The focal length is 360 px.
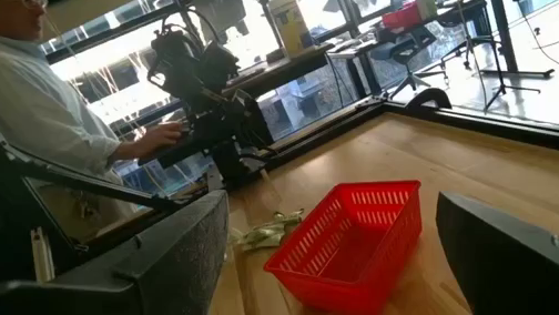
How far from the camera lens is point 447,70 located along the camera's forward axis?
327.1cm

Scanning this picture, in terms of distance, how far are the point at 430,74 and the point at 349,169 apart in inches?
121.51

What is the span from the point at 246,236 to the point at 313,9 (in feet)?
9.49

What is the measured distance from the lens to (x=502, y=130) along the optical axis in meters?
0.48

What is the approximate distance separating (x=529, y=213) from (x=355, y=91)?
2712 mm

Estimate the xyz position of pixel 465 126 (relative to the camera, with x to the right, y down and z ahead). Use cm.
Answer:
(30.0, -4.9, 55.8)

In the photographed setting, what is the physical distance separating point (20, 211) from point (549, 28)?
13.851 ft

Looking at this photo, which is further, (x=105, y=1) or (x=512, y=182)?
(x=105, y=1)

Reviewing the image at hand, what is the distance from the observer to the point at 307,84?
3.03m

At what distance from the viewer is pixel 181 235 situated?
7.8cm

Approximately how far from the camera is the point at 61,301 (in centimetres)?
4.5

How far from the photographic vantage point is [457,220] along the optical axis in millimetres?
92

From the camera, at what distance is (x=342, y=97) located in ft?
10.11

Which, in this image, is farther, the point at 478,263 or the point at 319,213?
the point at 319,213

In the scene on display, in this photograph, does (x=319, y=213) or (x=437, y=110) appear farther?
(x=437, y=110)

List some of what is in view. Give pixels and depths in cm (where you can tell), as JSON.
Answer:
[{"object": "white shirt", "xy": [19, 87]}, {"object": "red bin", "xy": [353, 241], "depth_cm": 41.6}]

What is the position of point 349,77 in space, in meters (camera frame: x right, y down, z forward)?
(0.612, -0.696, 3.054)

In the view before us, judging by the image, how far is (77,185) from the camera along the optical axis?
67.4 cm
